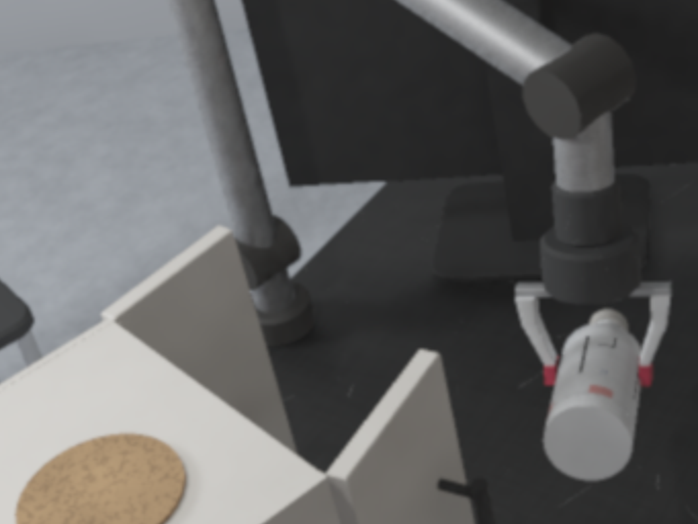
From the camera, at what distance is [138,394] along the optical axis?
3.111 feet

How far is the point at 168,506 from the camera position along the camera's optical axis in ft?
2.798

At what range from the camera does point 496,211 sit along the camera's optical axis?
1.581 m

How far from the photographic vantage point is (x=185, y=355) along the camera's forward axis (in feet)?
3.550

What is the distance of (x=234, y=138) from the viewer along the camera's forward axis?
1.357 meters

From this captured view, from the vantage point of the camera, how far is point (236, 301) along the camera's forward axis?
1107 mm

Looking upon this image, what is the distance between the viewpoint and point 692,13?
1.372 meters

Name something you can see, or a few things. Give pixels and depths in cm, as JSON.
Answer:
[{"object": "coaster", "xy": [101, 498], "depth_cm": 87.0}, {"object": "bottle", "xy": [594, 400], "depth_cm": 104.0}]

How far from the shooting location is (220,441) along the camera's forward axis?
0.896m

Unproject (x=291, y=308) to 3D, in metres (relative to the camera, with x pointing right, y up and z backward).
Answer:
(-0.057, -0.045, -1.470)
